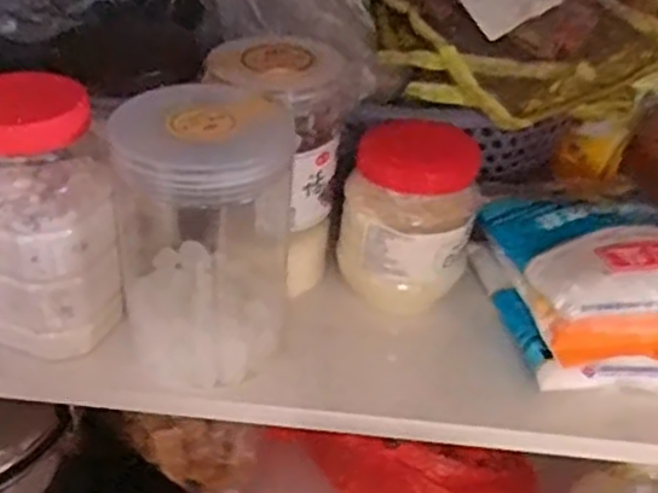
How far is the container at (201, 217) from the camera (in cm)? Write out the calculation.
Opposite edges: (195, 83), (231, 387)
Real size ≈ 17.8 cm
Size in the image = sqrt((231 - 195)^2 + (387 - 83)^2) = 306 px
Focal length ≈ 800 px
Distance from the camera = focal length * real size / size in the image = 800 * 17.8 / 306 = 46.5 cm
